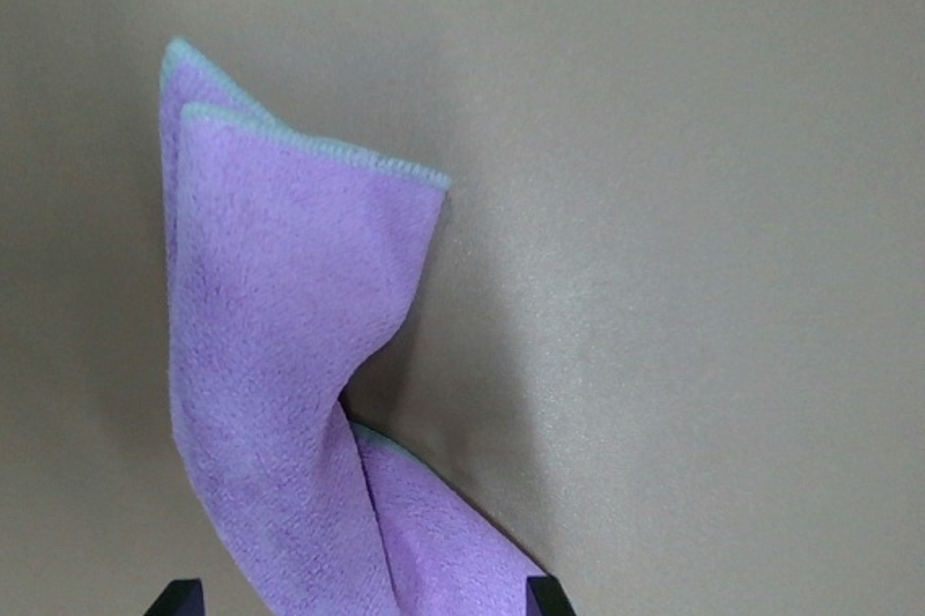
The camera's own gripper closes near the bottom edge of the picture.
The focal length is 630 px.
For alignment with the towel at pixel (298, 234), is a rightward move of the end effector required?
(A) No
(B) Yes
A
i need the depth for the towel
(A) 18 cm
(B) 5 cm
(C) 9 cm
A
